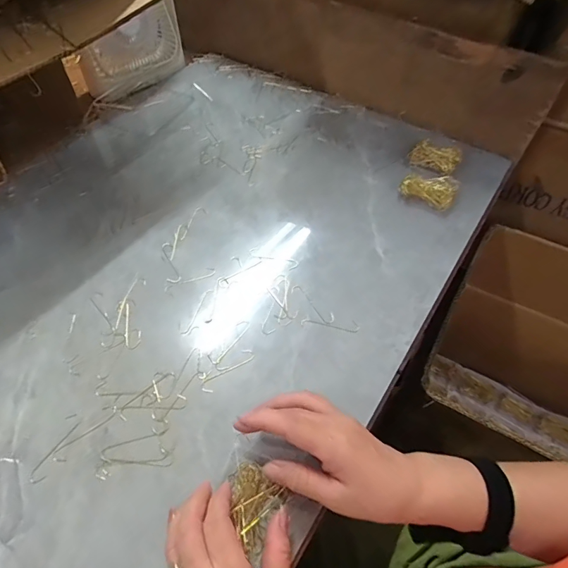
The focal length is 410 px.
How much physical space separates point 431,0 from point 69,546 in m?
0.753

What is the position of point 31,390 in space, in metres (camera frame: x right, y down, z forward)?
(-0.251, 0.105, 0.408)

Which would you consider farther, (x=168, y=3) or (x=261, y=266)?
(x=168, y=3)

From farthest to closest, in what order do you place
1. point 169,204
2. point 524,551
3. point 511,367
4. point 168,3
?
point 511,367, point 168,3, point 169,204, point 524,551

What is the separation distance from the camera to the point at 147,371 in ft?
1.379

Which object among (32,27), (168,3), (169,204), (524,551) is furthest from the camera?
(168,3)

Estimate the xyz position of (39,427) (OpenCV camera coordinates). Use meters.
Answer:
(-0.229, 0.135, 0.385)

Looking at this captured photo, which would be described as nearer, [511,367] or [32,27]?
[32,27]

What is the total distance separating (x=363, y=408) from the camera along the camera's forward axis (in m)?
0.407

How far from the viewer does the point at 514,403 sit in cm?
90.0

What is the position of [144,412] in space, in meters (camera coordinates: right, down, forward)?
(-0.135, 0.124, 0.394)

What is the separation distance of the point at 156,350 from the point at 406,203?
0.384m

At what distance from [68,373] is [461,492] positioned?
0.378 meters

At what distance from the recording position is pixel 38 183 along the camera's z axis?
1.940 ft

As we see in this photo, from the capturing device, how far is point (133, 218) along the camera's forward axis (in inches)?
21.75

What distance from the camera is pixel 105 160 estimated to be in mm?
624

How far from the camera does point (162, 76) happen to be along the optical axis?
2.562 ft

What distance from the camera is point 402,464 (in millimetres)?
325

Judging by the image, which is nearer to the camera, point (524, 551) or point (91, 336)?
point (524, 551)

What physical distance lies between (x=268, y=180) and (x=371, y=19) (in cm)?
29.2

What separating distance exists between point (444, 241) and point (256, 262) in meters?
0.243

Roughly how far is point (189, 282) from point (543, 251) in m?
0.544

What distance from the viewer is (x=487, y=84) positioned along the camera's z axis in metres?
0.597
